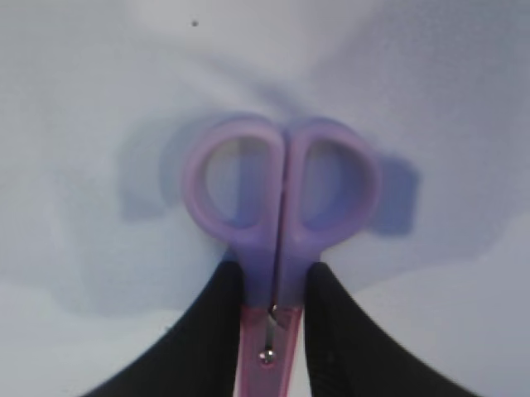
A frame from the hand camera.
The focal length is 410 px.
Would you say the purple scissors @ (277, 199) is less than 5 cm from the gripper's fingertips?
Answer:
yes
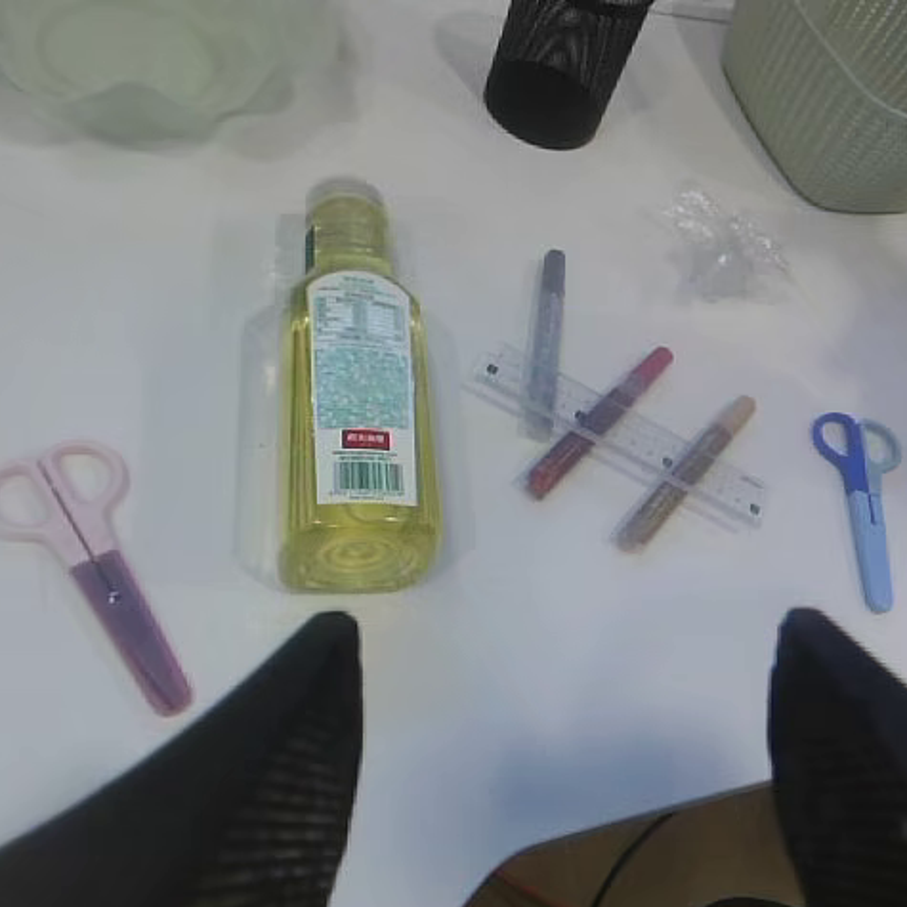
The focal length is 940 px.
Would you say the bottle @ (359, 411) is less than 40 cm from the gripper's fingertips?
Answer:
yes
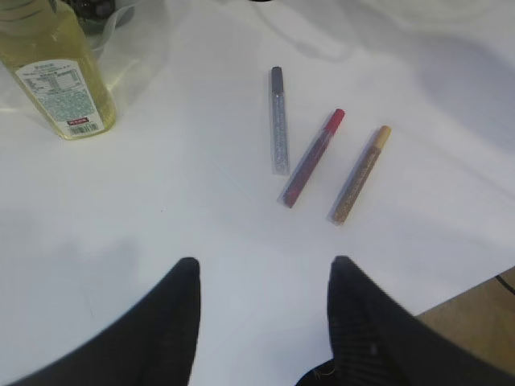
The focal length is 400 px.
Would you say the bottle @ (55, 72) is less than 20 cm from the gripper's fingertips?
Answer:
no
